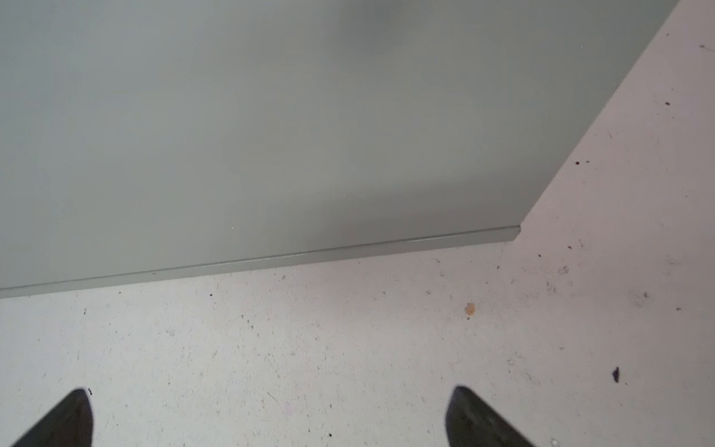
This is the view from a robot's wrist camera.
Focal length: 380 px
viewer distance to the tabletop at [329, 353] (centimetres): 28
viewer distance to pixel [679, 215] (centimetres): 30
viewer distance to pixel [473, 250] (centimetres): 30
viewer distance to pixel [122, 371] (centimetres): 28
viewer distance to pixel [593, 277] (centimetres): 29
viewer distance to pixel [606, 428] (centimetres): 26
